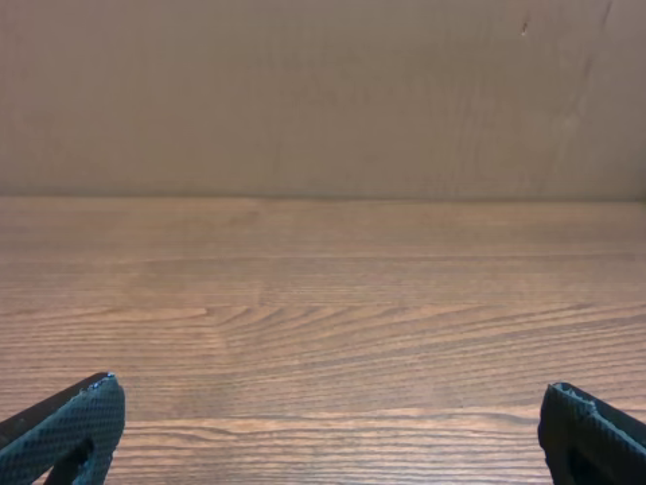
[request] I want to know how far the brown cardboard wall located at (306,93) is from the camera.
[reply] 54.7 centimeters
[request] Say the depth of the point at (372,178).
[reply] 61.7 centimeters
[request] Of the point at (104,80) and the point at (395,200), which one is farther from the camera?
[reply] the point at (395,200)
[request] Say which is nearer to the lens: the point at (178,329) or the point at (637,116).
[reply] the point at (178,329)
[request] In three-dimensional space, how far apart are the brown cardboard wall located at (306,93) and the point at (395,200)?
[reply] 19.7 centimeters
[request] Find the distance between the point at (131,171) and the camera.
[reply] 59.9 centimeters
